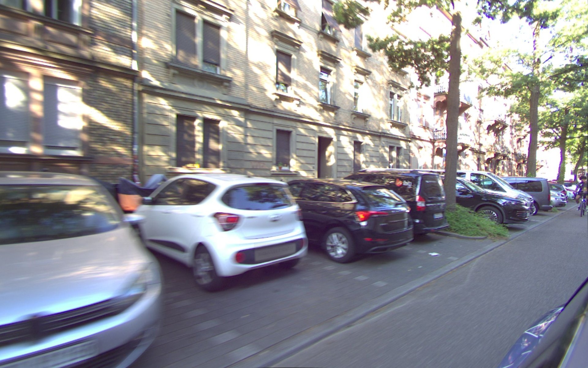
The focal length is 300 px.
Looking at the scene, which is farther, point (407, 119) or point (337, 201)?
point (407, 119)

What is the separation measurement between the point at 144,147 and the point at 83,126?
1695 mm

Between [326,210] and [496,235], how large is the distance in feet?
18.0

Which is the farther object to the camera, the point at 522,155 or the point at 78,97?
the point at 522,155

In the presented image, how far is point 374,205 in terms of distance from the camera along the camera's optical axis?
5241 mm

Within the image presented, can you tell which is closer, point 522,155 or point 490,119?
point 490,119

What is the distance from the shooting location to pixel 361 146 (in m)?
18.4

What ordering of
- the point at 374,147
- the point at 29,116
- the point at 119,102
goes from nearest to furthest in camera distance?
1. the point at 29,116
2. the point at 119,102
3. the point at 374,147

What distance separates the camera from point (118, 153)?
9.23m

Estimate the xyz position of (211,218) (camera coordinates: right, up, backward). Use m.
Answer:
(-1.04, -0.48, -3.99)

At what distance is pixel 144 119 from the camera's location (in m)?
9.73

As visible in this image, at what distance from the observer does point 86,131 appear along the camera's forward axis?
8.66m

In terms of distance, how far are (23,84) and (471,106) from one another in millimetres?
34323

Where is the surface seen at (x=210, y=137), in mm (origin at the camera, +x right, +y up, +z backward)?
(-3013, 1556, -11499)

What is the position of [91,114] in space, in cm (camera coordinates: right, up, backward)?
(-569, 182, -872)

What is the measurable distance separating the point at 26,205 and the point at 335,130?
46.1 feet

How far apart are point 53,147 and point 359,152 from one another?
14622 millimetres

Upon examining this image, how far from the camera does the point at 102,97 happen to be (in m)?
8.91

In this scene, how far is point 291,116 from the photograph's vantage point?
46.3ft

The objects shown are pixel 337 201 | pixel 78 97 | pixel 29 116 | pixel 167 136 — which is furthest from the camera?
pixel 167 136

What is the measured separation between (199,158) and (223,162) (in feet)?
3.23

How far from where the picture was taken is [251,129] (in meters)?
12.7

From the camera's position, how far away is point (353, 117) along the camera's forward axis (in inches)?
687
